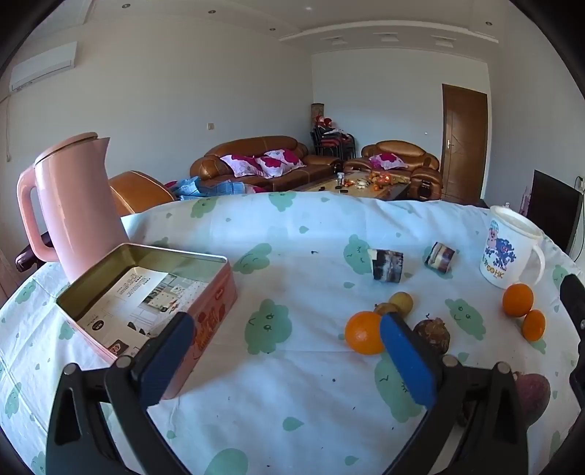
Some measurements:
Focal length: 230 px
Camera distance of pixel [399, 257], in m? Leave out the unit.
0.23
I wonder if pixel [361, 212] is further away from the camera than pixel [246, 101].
No.
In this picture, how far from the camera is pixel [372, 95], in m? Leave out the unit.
3.19
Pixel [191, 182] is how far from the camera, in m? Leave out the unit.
1.27
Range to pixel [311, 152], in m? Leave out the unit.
3.98
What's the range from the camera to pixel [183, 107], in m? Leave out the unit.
2.06
